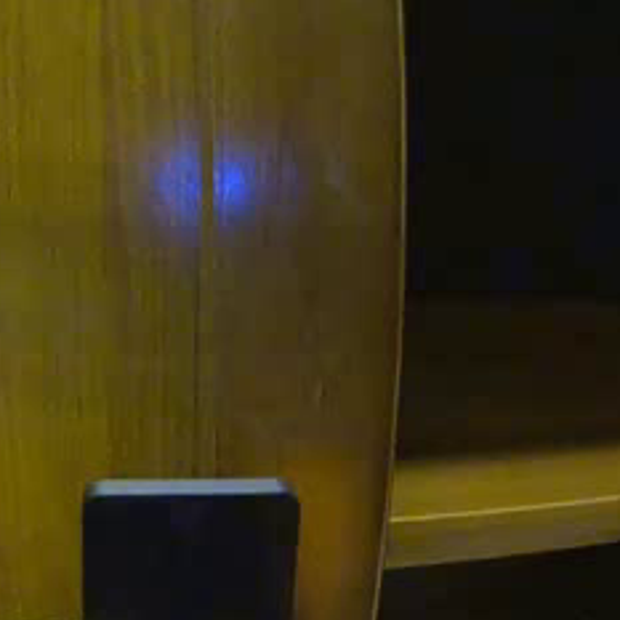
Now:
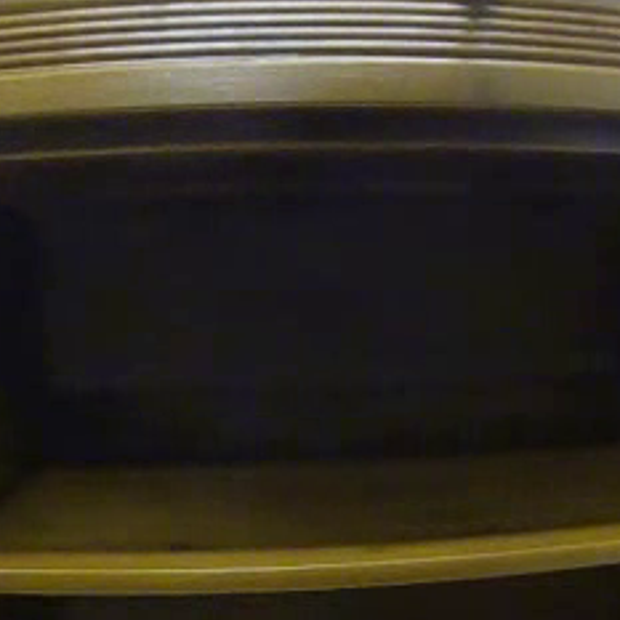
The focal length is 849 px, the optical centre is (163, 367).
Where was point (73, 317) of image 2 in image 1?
out of view
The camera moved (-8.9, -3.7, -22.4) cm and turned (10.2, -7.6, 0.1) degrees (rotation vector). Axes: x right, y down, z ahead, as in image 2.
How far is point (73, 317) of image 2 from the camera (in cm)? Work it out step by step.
Same point in image 1: out of view, so can't triangulate
Estimated depth ~ 68.1 cm
